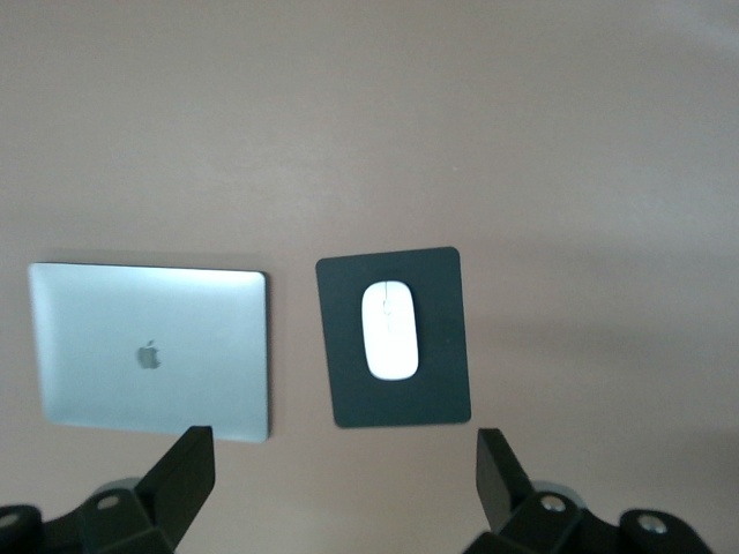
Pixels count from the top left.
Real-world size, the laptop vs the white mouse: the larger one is the laptop.
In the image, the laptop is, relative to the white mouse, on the left.
